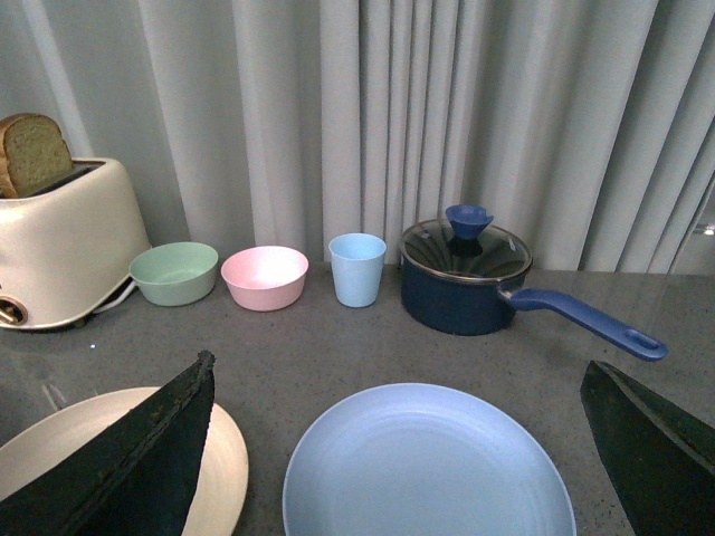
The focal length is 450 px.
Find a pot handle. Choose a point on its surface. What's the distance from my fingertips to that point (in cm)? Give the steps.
Where the fingertips would meet: pixel (392, 373), depth ≈ 10.0 cm
Pot handle: pixel (588, 321), depth ≈ 44.1 cm
Ahead = object depth − fingertip depth = 44.1 − 10.0 = 34.1 cm
Right of the fingertips ≈ 22.2 cm
Down from the fingertips ≈ 2.5 cm
Total distance = √(ahead² + right² + down²) = √(34.1² + 22.2² + 2.5²) = 40.8 cm
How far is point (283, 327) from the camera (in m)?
0.560
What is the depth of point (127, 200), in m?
0.628
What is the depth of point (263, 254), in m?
0.656
